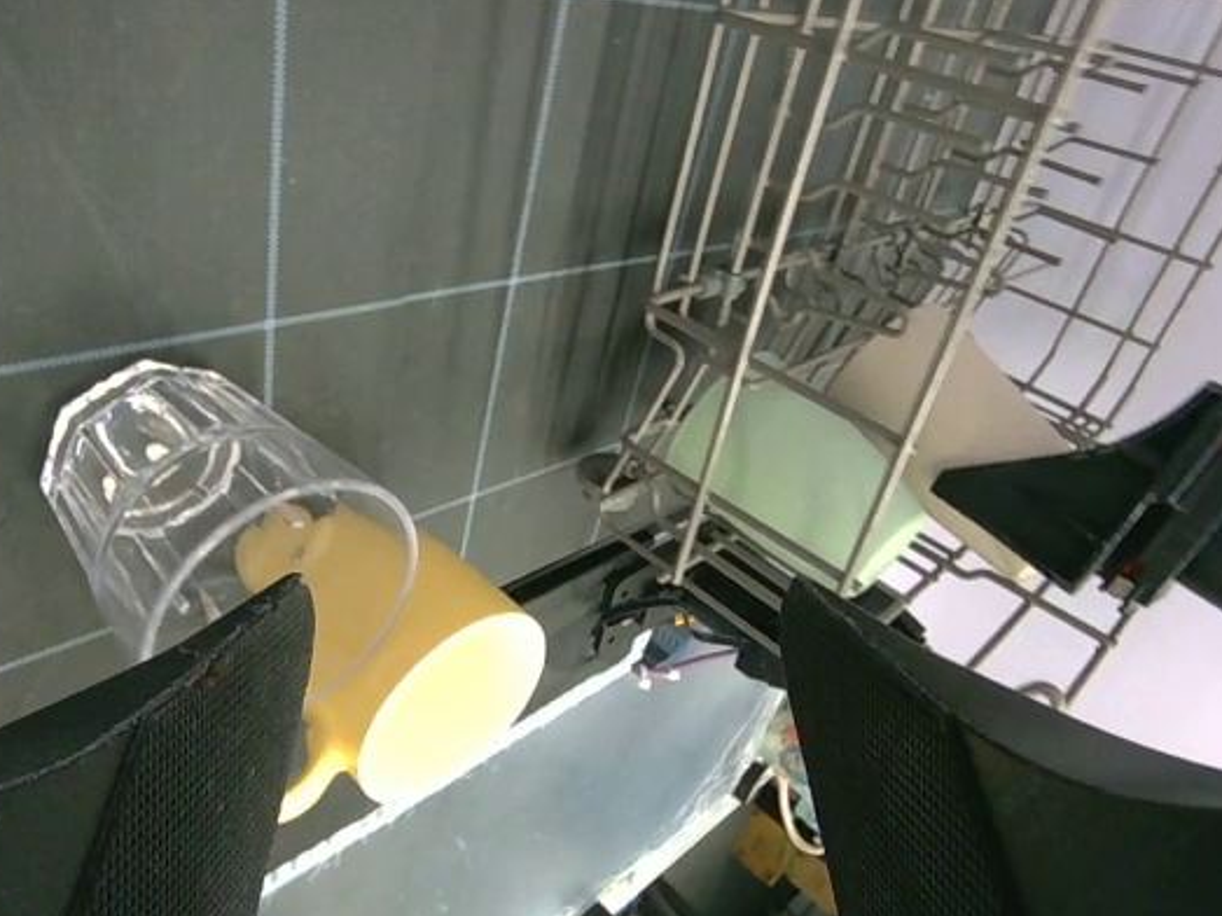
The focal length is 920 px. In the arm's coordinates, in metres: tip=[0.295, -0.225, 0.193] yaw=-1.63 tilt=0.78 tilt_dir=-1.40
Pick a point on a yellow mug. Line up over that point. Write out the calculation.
Yellow mug: at (452, 676)
Going straight down, the gripper lands at: (83, 232)
Gap right in the image ≈ 0.036 m
Gap up in the image ≈ -0.135 m
Image right, in the arm's axes = (cos(yaw), sin(yaw)) = (cos(-1.63), sin(-1.63)) = (-0.059, -0.998)
Image up, in the arm's axes = (-sin(yaw), cos(yaw)) = (0.998, -0.059)
Move = gap right × image right + gap up × image up = 0.036 × (-0.059, -0.998) + (-0.135) × (0.998, -0.059) = (-0.137, -0.028) m
New position = tip + move = (0.295, -0.225) + (-0.137, -0.028) = (0.158, -0.253) m
Distance to move = √((-0.137)² + (-0.028)²) = 0.140 m
Already lined up (within 0.02 m)? 0.140 ≥ 0.02, so no
